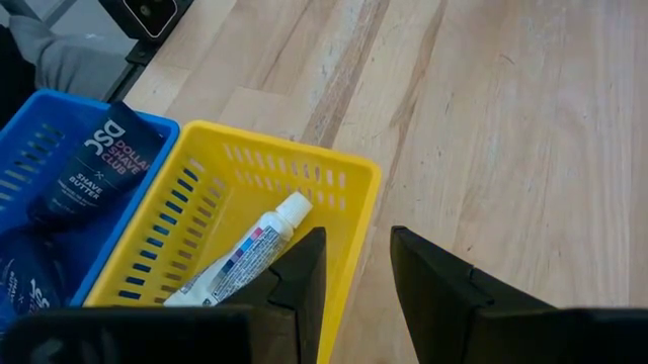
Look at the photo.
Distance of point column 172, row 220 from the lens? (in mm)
Looks like 185 millimetres.

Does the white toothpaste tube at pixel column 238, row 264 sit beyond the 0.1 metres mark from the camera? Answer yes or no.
Yes

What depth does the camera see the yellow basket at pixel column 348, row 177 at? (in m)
Approximately 0.173 metres.

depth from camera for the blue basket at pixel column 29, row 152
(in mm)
Estimated at 207 millimetres.

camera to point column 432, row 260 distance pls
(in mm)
78 millimetres from the camera.

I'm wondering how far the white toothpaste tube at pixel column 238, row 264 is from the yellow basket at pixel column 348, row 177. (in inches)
Estimated: 3.1 inches.

